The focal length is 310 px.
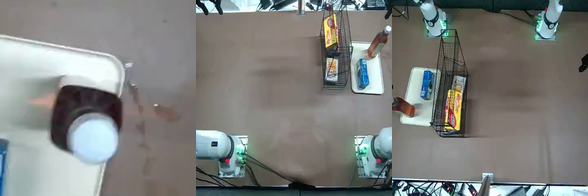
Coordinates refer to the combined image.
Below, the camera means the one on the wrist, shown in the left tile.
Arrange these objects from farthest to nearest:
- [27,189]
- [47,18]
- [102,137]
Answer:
[27,189], [47,18], [102,137]

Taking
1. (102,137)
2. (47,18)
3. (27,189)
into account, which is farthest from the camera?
(27,189)

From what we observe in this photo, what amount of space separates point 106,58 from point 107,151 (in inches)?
10.14

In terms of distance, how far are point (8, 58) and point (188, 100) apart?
0.288m

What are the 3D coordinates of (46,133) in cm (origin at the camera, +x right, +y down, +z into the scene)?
(-8.2, 5.6, 49.1)

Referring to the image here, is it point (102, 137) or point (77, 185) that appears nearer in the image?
point (102, 137)

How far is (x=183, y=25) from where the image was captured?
501 mm

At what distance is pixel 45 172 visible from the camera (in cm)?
50.0

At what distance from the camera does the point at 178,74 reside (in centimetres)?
51.1

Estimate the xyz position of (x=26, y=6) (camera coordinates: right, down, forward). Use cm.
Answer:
(-10.8, -13.7, 46.3)

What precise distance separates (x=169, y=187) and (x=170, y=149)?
0.065m

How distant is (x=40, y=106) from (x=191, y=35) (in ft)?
0.834

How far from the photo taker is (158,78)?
0.507 m

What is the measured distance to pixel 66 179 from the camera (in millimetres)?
506

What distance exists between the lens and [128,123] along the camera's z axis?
1.673ft

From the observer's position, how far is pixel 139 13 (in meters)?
0.489

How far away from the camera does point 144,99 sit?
508 millimetres

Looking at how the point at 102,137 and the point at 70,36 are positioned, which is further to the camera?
the point at 70,36

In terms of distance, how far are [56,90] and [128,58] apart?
0.121 meters

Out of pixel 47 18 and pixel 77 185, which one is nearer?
pixel 47 18

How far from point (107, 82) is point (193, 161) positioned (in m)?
0.194

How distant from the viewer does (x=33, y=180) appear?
49.9cm

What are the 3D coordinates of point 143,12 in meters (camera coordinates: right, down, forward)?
(0.067, -0.128, 0.490)
